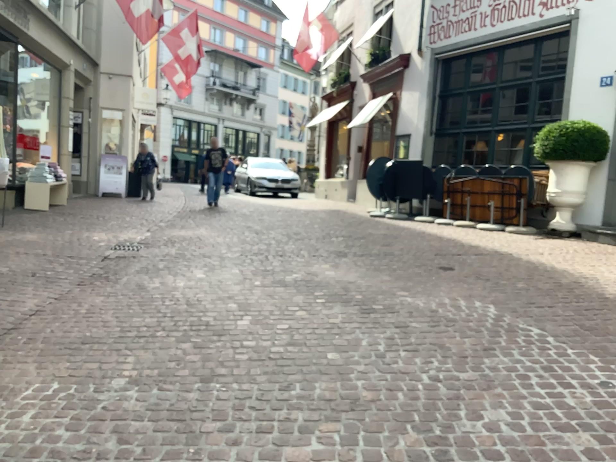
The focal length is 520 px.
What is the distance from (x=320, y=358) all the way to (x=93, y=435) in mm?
1347

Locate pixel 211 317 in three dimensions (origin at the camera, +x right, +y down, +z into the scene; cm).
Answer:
(-69, 65, 391)

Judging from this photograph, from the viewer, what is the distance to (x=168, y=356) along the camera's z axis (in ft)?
10.5

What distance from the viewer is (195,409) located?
8.42 ft

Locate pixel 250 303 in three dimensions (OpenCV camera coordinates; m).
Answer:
(-0.43, 0.59, 4.26)

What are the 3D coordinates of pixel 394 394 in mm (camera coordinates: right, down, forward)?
(481, 859, 2721)

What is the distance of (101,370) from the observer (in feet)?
9.88

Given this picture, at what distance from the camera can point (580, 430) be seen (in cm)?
238

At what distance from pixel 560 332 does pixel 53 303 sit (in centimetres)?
391

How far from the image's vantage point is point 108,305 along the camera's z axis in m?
4.17

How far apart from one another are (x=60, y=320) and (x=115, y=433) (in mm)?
1804

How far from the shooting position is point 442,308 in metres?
4.17

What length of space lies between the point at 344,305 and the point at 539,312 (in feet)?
4.99

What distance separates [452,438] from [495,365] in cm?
88

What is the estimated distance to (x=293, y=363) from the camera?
3100 millimetres

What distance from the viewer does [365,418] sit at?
2.48 m

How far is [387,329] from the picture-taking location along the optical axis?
144 inches
